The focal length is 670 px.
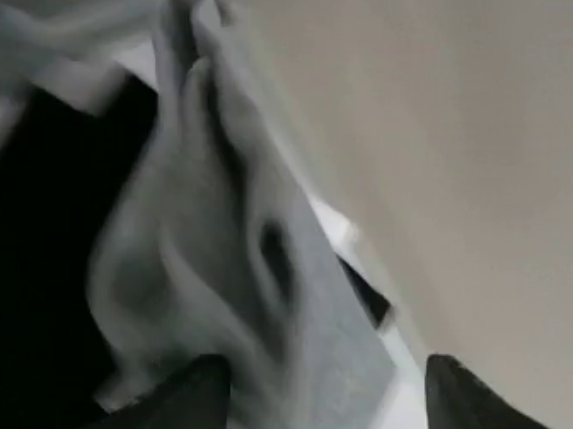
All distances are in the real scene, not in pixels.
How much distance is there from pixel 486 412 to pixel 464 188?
0.315 meters

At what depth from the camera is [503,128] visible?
36.8 centimetres

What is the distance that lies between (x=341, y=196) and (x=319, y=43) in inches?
4.02

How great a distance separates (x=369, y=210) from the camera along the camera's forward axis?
0.452 m

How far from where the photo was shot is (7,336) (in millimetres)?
226

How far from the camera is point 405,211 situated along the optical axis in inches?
17.15

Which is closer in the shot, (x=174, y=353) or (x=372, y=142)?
(x=174, y=353)

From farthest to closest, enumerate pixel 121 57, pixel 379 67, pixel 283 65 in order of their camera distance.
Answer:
pixel 283 65
pixel 379 67
pixel 121 57

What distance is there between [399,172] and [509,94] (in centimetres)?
9.0

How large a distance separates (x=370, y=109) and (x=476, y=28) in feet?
0.278

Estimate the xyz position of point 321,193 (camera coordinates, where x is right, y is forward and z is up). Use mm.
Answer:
(24, 447, 13)

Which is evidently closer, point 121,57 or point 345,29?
point 121,57

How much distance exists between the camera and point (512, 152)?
37.2 centimetres

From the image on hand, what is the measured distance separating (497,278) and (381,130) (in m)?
0.120

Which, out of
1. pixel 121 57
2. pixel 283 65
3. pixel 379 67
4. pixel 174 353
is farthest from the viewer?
pixel 283 65

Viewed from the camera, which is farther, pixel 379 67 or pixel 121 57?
pixel 379 67

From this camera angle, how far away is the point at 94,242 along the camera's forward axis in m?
0.245

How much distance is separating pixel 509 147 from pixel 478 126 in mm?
21

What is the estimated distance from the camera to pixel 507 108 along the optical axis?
36.1cm

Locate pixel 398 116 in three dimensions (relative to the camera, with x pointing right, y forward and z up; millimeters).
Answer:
(68, 404, 58)

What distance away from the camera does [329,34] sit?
0.405 meters

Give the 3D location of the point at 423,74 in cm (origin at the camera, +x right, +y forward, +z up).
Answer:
(7.8, 38.2, 7.9)

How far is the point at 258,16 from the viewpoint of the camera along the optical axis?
1.405ft
